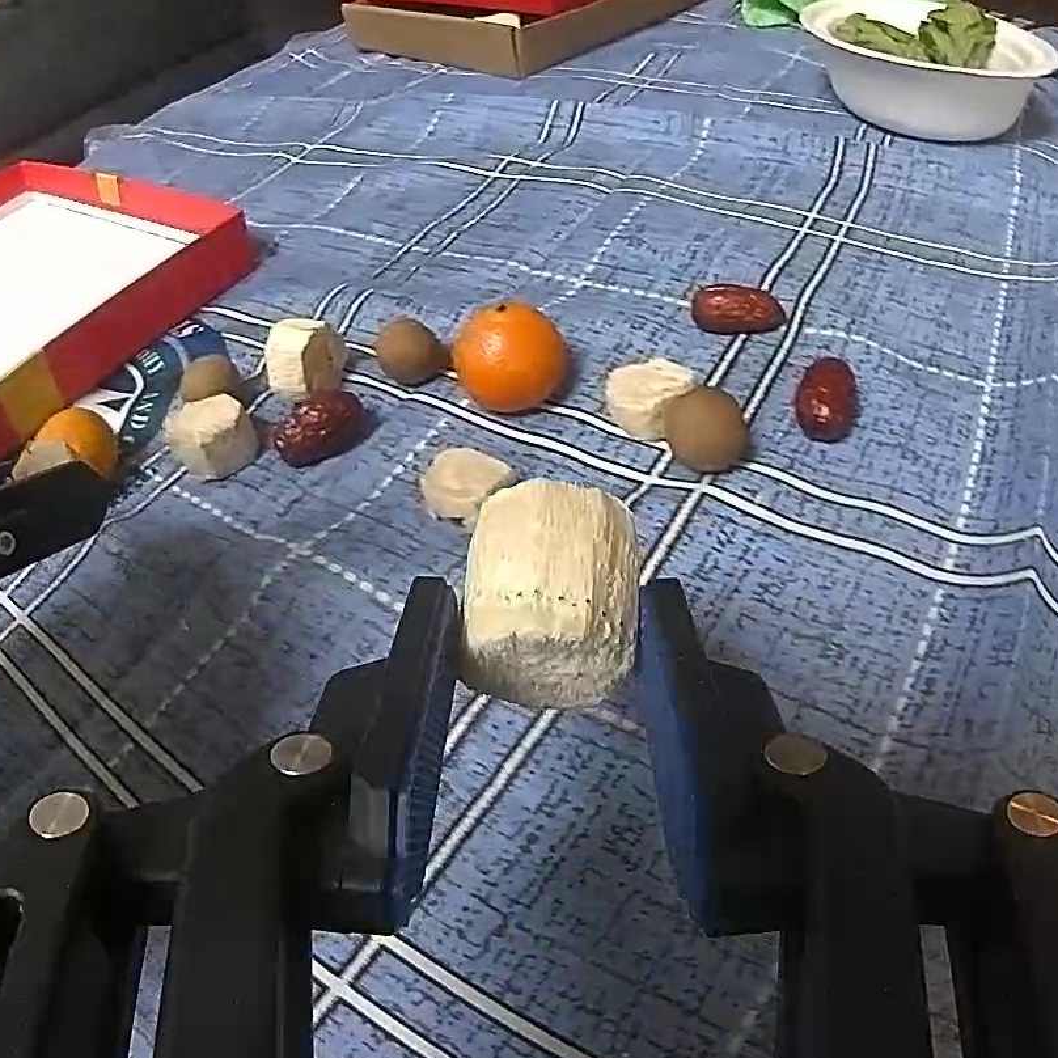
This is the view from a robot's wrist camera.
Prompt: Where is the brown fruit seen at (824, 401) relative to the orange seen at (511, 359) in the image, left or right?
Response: Right

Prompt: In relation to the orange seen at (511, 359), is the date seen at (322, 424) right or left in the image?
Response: Left

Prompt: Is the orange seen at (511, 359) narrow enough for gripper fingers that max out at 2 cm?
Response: No

